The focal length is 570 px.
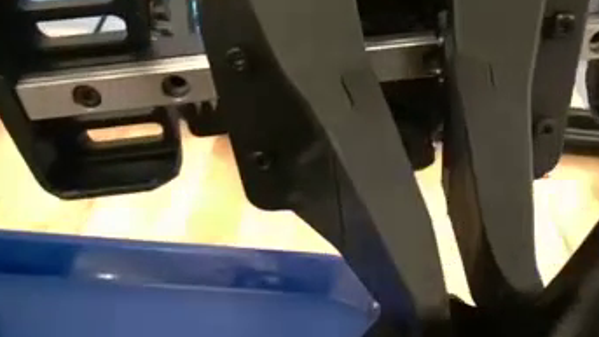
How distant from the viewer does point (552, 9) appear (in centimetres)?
12.4

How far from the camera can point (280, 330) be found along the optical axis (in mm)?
347

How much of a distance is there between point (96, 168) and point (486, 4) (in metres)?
0.117

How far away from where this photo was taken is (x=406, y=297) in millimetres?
90

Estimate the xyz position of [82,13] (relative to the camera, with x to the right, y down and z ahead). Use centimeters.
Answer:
(-4.9, -3.5, 14.1)

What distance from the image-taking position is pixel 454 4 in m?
0.115

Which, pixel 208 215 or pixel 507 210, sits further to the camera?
pixel 208 215

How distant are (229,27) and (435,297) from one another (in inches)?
2.72

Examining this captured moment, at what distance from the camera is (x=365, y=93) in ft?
0.366

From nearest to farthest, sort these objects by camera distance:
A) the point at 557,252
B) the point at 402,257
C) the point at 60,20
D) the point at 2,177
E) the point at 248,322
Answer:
1. the point at 402,257
2. the point at 60,20
3. the point at 248,322
4. the point at 557,252
5. the point at 2,177

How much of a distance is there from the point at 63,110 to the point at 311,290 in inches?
9.79

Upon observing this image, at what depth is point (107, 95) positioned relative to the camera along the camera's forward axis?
5.86 inches

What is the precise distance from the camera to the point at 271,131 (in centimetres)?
12.5

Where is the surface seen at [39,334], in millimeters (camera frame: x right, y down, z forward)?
(-150, 97, 342)

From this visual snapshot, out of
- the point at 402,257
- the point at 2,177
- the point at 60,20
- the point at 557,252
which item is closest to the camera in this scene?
the point at 402,257

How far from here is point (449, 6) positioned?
118mm

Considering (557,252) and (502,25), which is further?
(557,252)

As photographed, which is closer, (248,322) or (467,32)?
(467,32)

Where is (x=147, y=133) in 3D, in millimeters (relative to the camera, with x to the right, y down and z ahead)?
(-43, -10, 170)

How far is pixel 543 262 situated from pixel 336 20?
1.163 ft

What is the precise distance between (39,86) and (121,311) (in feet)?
0.794

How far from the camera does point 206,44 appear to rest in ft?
0.402

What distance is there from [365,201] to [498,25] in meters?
0.047
